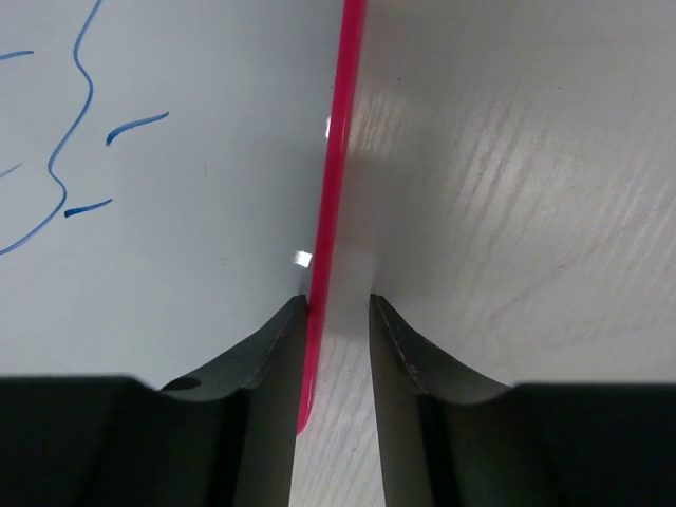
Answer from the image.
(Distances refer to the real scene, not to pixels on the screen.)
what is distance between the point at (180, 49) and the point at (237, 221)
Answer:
6.0 centimetres.
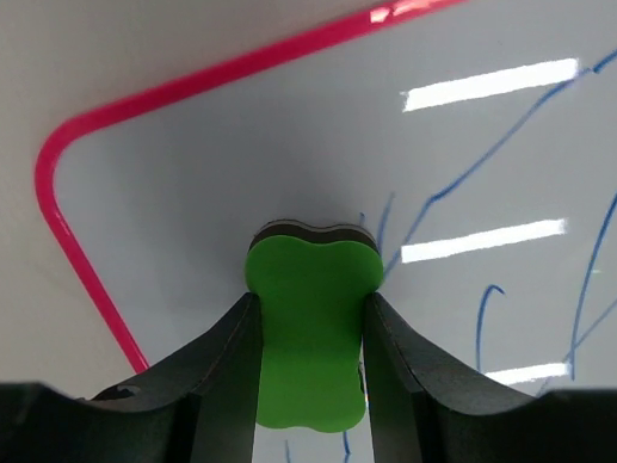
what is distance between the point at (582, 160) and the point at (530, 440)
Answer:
12.0 centimetres.
